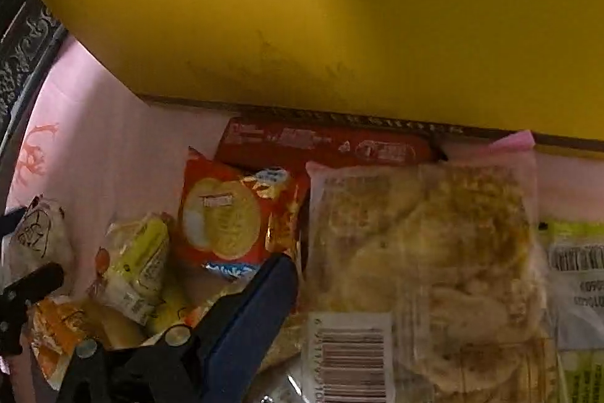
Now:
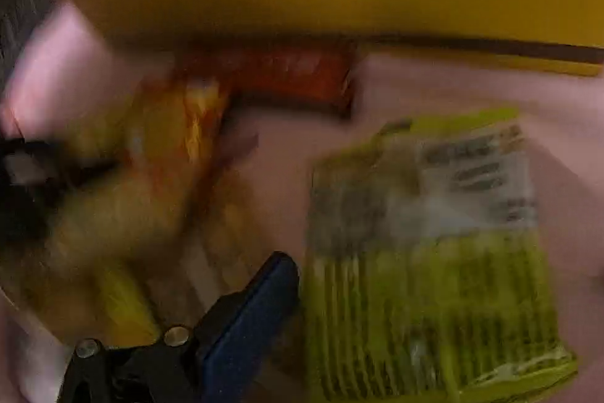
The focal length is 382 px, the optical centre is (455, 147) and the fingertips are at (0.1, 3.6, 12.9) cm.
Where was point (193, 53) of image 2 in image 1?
[248, 125]
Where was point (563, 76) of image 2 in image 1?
out of view
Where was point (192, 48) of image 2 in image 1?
[245, 119]
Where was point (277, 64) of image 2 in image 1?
[356, 148]
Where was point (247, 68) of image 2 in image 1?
[321, 150]
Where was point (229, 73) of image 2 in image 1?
[299, 154]
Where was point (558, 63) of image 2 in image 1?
out of view
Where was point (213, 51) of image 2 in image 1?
[274, 125]
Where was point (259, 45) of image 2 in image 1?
[330, 124]
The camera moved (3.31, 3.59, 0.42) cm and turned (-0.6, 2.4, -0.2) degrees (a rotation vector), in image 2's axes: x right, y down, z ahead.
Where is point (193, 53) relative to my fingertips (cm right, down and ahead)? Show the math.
In image 1: (248, 125)
Lens distortion: too large to triangulate
Depth: about 15.5 cm
Right of the camera: about -13.2 cm
Down from the camera: about -4.7 cm
From the fingertips = (right, down, depth) - fingertips = (-13.2, -4.7, 15.5) - (0.1, 3.6, 12.9) = (-13.3, -8.3, 2.6) cm
Between the fingers? no
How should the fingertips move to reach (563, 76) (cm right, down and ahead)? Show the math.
In image 1: out of view, so can't triangulate
Depth: about 14.2 cm
Right of the camera: about 4.2 cm
Down from the camera: about -2.7 cm
From the fingertips = (right, down, depth) - fingertips = (4.2, -2.7, 14.2) - (0.1, 3.6, 12.9) = (4.1, -6.3, 1.3) cm
Between the fingers? no
